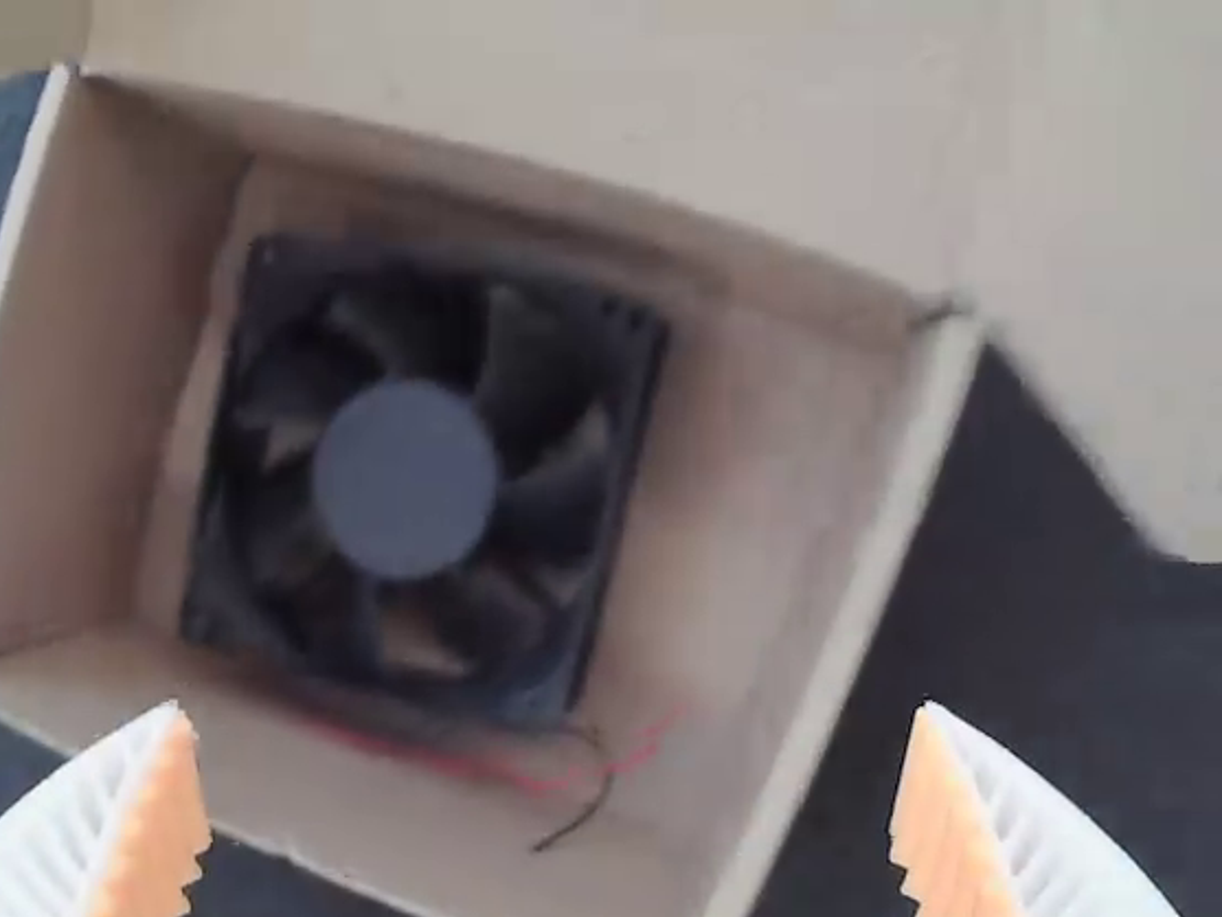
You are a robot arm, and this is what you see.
**Question:** Relative to the box seen at <795, 174>, is the fan on the left or the right in the image?
**Answer:** left

**Question:** The fan wider than 200 millimeters? Answer yes or no.
**Answer:** No.

**Question:** Image-space vertical direction needed to move the fan onto the box seen at <795, 174>: up or down?
**Answer:** up

